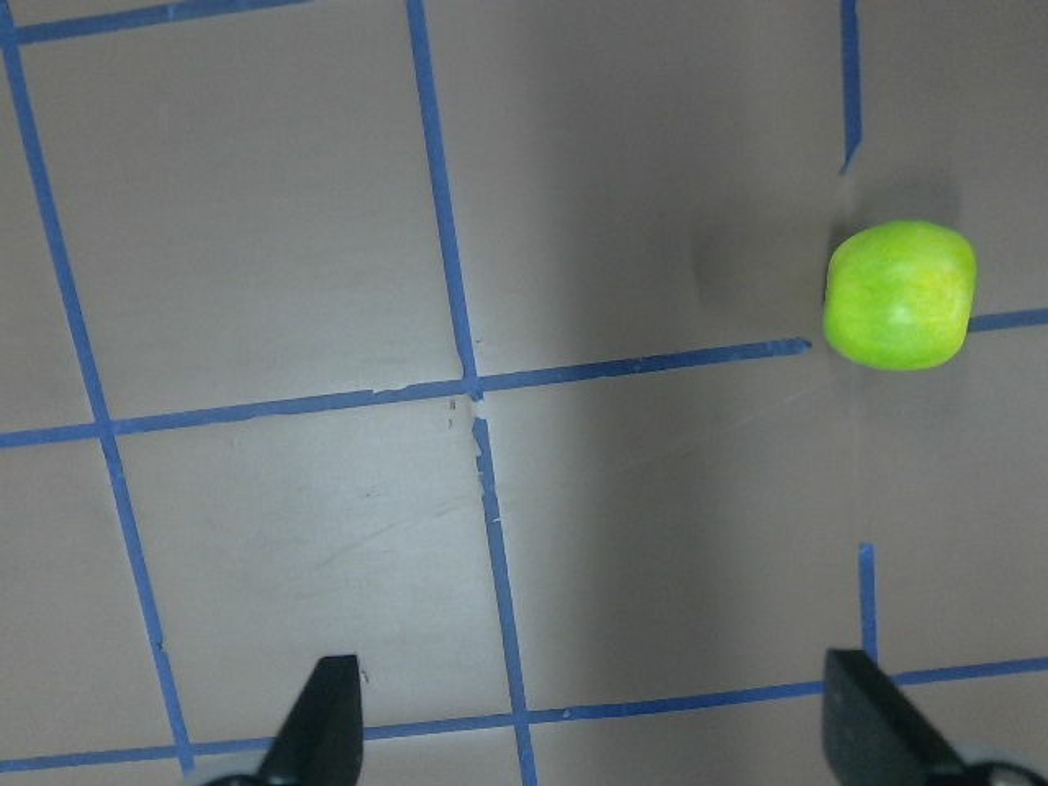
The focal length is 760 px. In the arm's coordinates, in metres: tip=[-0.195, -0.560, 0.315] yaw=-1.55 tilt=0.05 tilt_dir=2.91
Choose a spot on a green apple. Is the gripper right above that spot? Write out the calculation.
Green apple: at (901, 279)
Going straight down, the gripper lands at: (558, 403)
Gap right in the picture ~ 0.176 m
Gap up in the picture ~ 0.073 m
Picture right, in the arm's axes = (cos(yaw), sin(yaw)) = (cos(-1.55), sin(-1.55)) = (0.021, -1.000)
Picture up, in the arm's axes = (-sin(yaw), cos(yaw)) = (1.000, 0.021)
Move = gap right * picture right + gap up * picture up = 0.176 * (0.021, -1.000) + 0.073 * (1.000, 0.021) = (0.077, -0.174) m
Goal = tip + move = (-0.195, -0.560) + (0.077, -0.174) = (-0.118, -0.734) m
Length of the move = sqrt(0.077**2 + (-0.174)**2) = 0.190 m
Lined up (within 0.02 m)? 0.190 >= 0.02, so no
